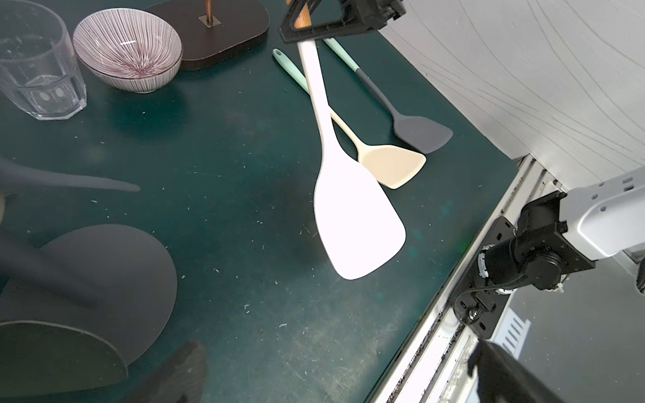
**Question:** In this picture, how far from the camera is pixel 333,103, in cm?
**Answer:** 49.9

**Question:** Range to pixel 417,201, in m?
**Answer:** 0.458

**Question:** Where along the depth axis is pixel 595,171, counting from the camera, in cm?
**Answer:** 53.3

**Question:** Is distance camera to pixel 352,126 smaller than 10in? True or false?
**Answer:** false

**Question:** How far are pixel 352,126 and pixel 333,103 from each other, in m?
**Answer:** 0.052

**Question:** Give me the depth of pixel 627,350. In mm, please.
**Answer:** 443

